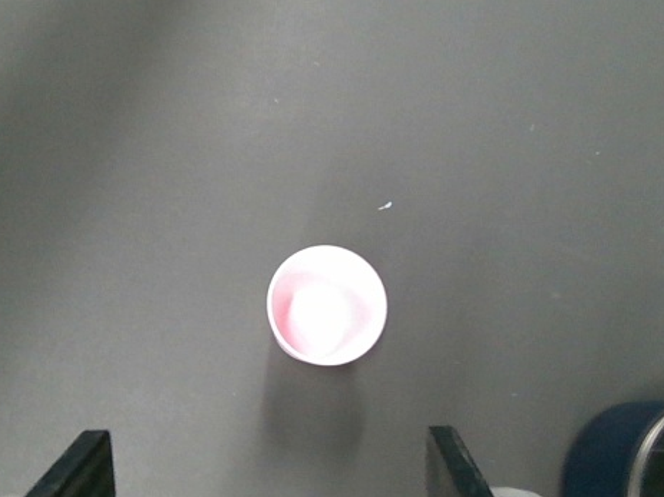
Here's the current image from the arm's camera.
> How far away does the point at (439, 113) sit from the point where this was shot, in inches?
19.8 inches.
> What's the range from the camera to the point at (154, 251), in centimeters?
42.2 centimeters.
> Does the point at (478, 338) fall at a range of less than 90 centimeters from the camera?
Yes.
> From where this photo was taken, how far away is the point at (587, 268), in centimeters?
48.3 centimeters.
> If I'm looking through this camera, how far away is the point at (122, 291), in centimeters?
40.9 centimeters.
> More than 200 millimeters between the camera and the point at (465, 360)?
Yes.
